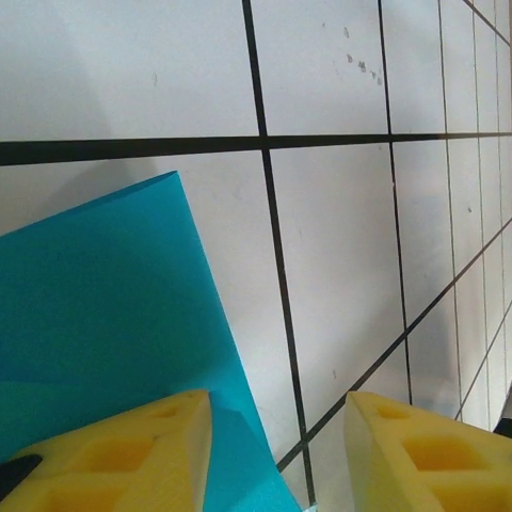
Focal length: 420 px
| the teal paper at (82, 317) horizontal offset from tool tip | 36 mm to the left |
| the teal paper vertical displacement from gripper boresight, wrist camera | 28 mm up |
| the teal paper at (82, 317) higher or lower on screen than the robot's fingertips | higher |
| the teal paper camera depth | 78 mm |
